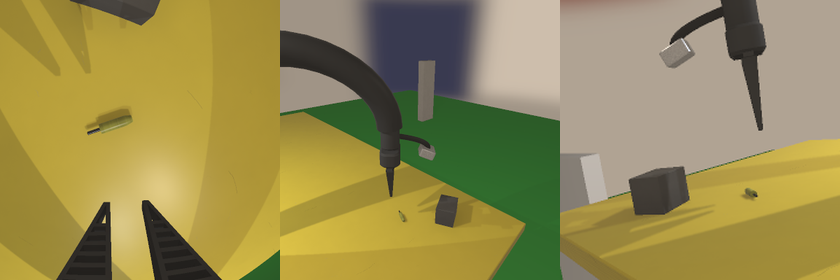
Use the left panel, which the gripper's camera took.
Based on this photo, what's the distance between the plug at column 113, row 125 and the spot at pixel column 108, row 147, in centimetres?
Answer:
Around 3.1 cm.
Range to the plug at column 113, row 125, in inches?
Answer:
Around 8.1 in.
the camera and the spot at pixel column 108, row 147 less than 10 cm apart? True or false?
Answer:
False.
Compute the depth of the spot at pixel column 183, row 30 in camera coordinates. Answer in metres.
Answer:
Around 0.192 m.
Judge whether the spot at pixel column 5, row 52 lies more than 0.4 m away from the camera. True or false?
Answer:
False.
